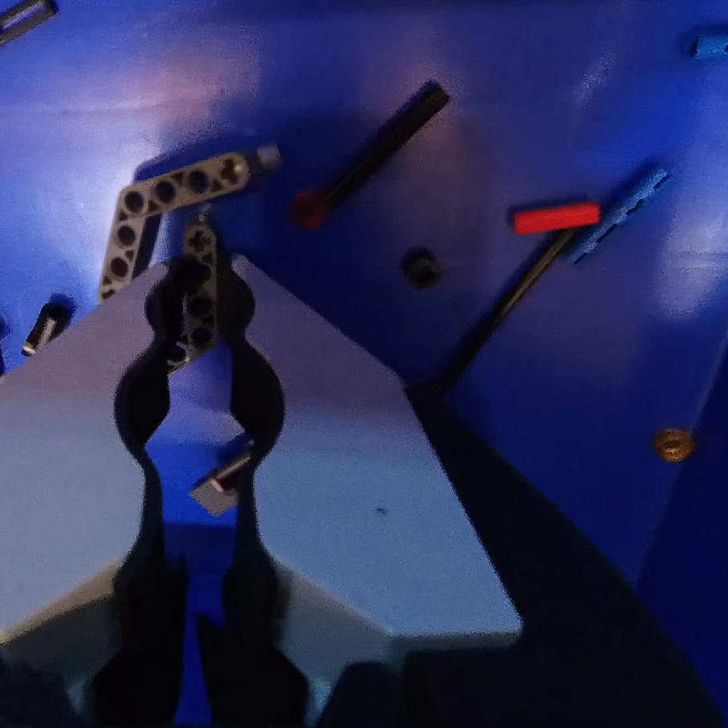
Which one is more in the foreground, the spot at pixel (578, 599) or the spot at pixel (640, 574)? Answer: the spot at pixel (578, 599)
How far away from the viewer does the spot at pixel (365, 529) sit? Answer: approx. 7.7 centimetres
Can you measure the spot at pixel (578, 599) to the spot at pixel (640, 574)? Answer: approx. 14.4 centimetres
